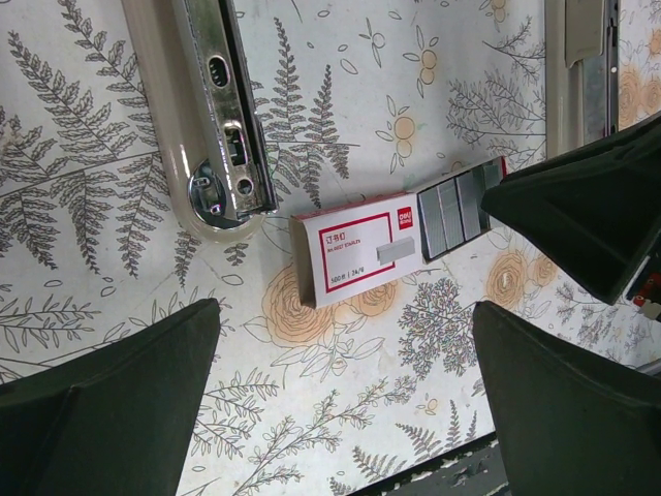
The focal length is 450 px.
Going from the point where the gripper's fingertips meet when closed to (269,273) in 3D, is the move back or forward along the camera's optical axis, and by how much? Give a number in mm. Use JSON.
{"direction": "forward", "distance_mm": 45}

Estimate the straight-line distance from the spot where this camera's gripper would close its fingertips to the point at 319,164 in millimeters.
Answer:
75

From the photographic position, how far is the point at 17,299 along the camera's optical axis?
150mm

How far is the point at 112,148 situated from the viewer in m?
0.156

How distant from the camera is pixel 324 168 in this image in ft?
0.654

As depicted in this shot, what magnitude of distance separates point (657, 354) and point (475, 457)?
266 millimetres

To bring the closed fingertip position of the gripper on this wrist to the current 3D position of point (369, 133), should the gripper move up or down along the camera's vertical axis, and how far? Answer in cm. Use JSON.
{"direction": "up", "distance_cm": 7.4}

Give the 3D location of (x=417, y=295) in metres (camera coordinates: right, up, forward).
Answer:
(0.048, -0.026, 0.241)

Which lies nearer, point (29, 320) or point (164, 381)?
point (164, 381)

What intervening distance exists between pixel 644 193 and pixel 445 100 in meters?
0.104

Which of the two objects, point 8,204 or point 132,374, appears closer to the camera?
point 132,374

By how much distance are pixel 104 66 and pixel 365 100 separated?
0.105 meters

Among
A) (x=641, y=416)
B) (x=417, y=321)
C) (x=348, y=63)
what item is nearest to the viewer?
(x=641, y=416)

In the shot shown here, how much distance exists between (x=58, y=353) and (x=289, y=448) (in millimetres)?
112

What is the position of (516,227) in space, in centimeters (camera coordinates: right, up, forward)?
(9.4, 1.0, 21.9)

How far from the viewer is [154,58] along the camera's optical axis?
0.511 feet

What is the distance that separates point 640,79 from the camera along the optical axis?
321 millimetres

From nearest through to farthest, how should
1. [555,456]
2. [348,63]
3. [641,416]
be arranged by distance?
[641,416] → [555,456] → [348,63]

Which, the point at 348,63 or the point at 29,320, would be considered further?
the point at 348,63

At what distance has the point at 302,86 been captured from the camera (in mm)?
187

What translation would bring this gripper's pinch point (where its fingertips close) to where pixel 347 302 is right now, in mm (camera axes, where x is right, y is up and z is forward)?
(3, -6, 69)

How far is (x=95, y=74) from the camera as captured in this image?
15.0 cm

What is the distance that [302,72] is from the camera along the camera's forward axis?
186mm

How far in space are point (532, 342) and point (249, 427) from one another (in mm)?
144

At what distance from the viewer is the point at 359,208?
195 millimetres

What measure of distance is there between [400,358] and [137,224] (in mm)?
150

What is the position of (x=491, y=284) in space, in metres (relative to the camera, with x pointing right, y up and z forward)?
(0.100, -0.023, 0.271)
